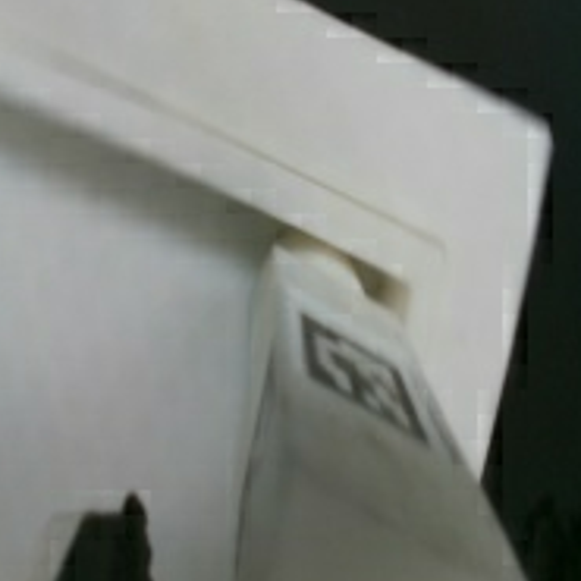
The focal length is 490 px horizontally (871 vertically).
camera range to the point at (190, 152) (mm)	111
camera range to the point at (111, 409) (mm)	148
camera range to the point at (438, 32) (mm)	137
